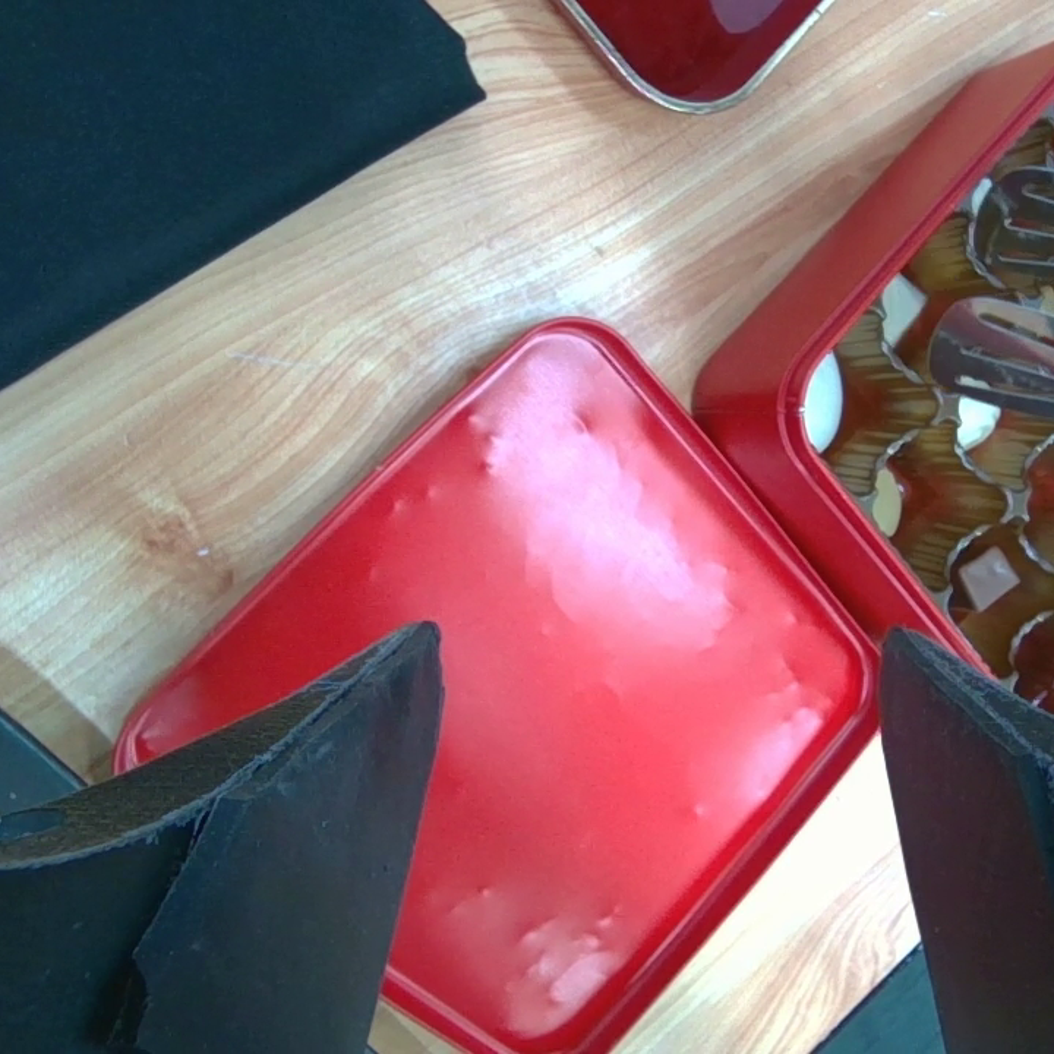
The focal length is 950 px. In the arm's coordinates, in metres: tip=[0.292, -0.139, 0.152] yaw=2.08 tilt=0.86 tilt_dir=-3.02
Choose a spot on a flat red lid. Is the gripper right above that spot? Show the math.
Flat red lid: at (593, 527)
Going straight down, the gripper lands at: (466, 555)
Gap right in the picture ≈ 0.039 m
Gap up in the picture ≈ 0.007 m
Picture right, in the arm's axes = (cos(yaw), sin(yaw)) = (cos(2.08), sin(2.08)) = (-0.487, 0.873)
Picture up, in the arm's axes = (-sin(yaw), cos(yaw)) = (-0.873, -0.487)
Move = gap right × picture right + gap up × picture up = 0.039 × (-0.487, 0.873) + 0.007 × (-0.873, -0.487) = (-0.025, 0.031) m
New position = tip + move = (0.292, -0.139) + (-0.025, 0.031) = (0.267, -0.108) m
Length of the move = √((-0.025)² + 0.031²) = 0.040 m
Lined up (within 0.02 m)? 0.040 ≥ 0.02, so no
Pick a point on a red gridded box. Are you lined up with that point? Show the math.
Red gridded box: at (791, 319)
Going straight down, the gripper lands at: (466, 555)
Gap right in the picture ≈ 0.092 m
Gap up in the picture ≈ 0.070 m
Picture right, in the arm's axes = (cos(yaw), sin(yaw)) = (cos(2.08), sin(2.08)) = (-0.487, 0.873)
Picture up, in the arm's axes = (-sin(yaw), cos(yaw)) = (-0.873, -0.487)
Move = gap right × picture right + gap up × picture up = 0.092 × (-0.487, 0.873) + 0.070 × (-0.873, -0.487) = (-0.106, 0.046) m
New position = tip + move = (0.292, -0.139) + (-0.106, 0.046) = (0.186, -0.093) m
Length of the move = √((-0.106)² + 0.046²) = 0.116 m
Lined up (within 0.02 m)? 0.116 ≥ 0.02, so no
